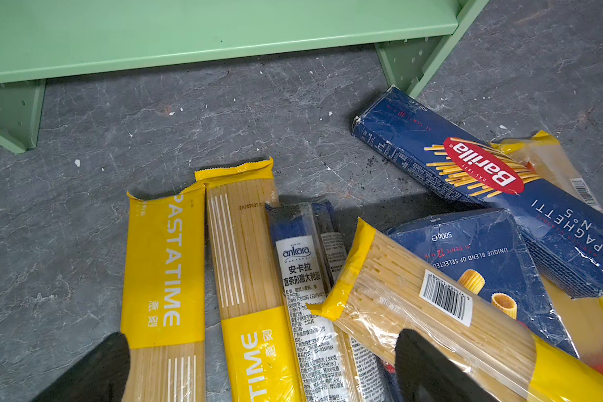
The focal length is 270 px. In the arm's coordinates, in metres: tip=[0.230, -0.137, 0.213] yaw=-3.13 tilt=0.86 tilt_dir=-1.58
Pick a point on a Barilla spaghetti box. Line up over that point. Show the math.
Barilla spaghetti box: at (580, 245)
Where the gripper would land: (258, 328)
Gap right in the picture: about 0.293 m
Gap up in the picture: about 0.066 m
Picture right, in the arm's axes = (cos(yaw), sin(yaw)) = (cos(-3.13), sin(-3.13)) = (-1.000, -0.012)
Picture up, in the arm's axes = (-sin(yaw), cos(yaw)) = (0.012, -1.000)
Move = gap right * picture right + gap up * picture up = 0.293 * (-1.000, -0.012) + 0.066 * (0.012, -1.000) = (-0.292, -0.070) m
Target = tip + move = (0.230, -0.137) + (-0.292, -0.070) = (-0.062, -0.207) m
Distance to move = sqrt((-0.292)^2 + (-0.070)^2) = 0.300 m
Lined up before moving (within 0.02 m)? 0.300 >= 0.02, so no
